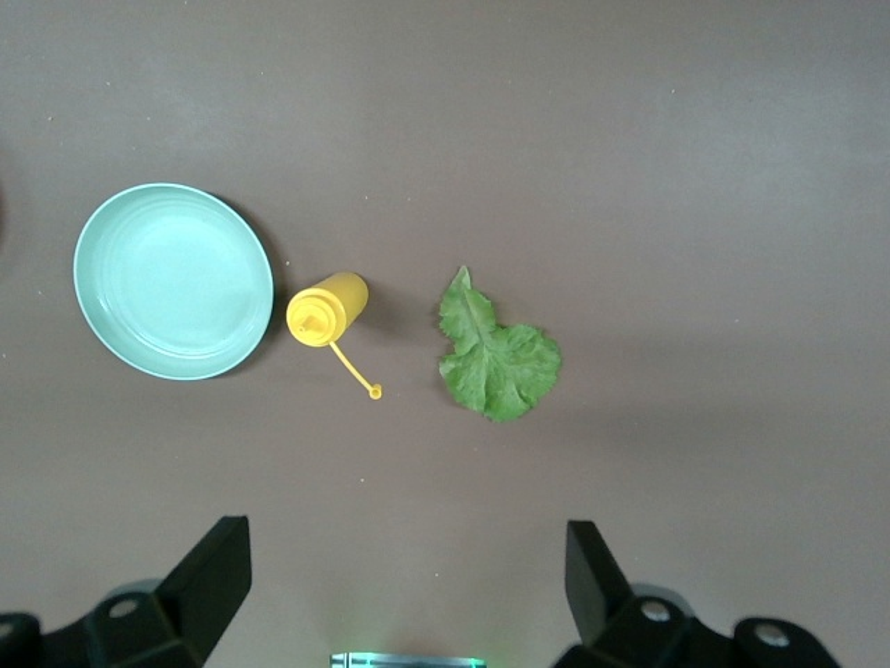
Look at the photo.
Would pushing the green lettuce leaf toward the gripper mean moving it rightward in the camera's view? Answer in JSON.
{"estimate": "no"}
If this image were rotated a full 360 degrees, on which side of the yellow squeeze bottle at (323, 309) would the green lettuce leaf be, right or left? Answer in JSON.
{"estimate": "right"}
